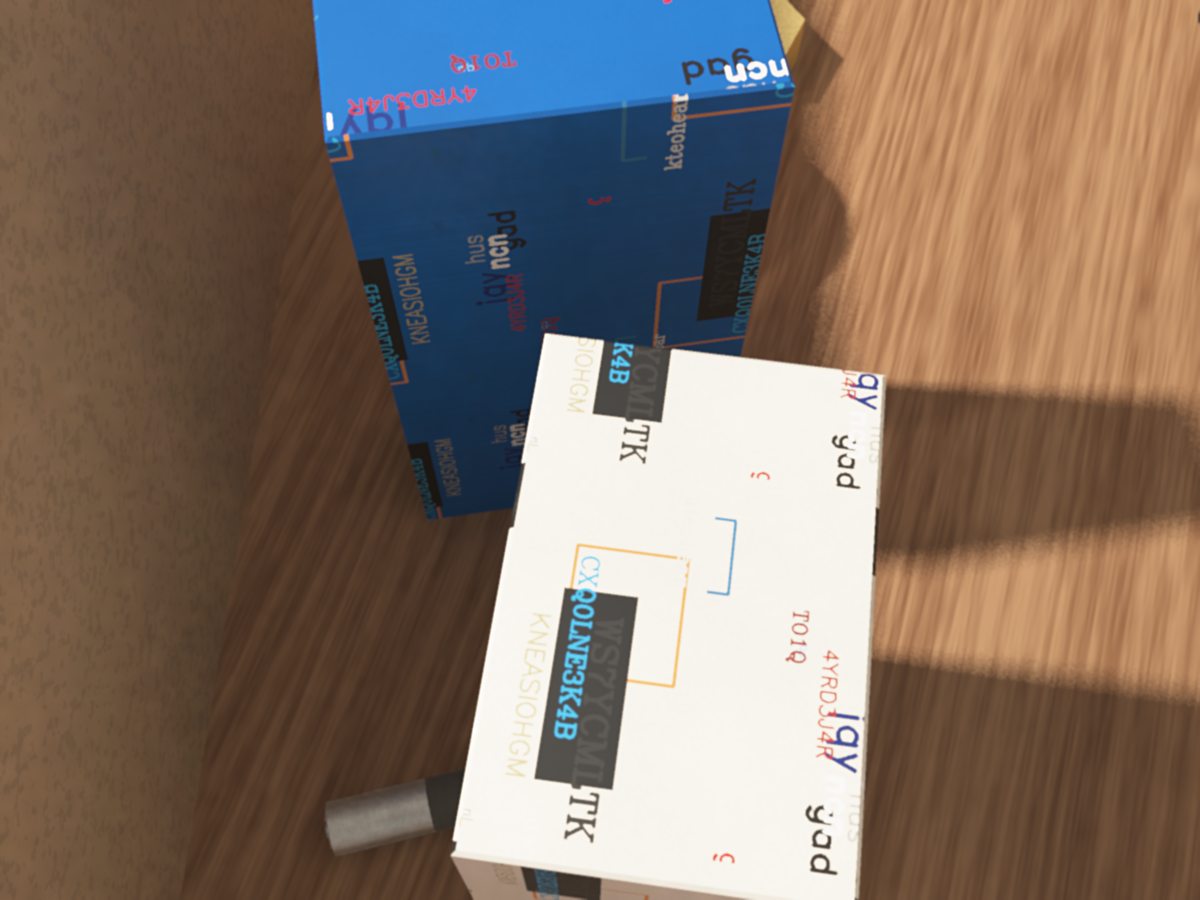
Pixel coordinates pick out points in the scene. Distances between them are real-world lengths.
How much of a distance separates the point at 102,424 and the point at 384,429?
13.4 cm

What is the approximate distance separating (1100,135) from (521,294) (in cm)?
26.6

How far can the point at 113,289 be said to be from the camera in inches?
11.71

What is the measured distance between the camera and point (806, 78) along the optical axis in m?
0.484

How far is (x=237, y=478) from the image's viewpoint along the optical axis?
0.402m

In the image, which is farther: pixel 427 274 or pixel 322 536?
pixel 322 536

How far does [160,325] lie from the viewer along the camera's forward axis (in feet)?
1.080

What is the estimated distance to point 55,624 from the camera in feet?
0.893

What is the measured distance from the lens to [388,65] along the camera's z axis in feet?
0.842

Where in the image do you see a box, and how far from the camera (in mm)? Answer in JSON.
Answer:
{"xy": [544, 196], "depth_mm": 274}

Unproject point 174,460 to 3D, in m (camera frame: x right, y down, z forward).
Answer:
(-0.107, 0.003, 0.343)

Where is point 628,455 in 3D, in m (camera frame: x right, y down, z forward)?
(0.005, 0.001, 0.240)

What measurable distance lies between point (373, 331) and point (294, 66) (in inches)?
3.80

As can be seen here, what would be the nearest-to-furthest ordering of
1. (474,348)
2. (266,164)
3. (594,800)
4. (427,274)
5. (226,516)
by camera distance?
1. (594,800)
2. (427,274)
3. (474,348)
4. (226,516)
5. (266,164)

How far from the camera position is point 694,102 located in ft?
0.838

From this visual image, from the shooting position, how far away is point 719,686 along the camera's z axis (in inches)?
8.72

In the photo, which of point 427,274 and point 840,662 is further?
point 427,274

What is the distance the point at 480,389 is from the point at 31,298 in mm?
115
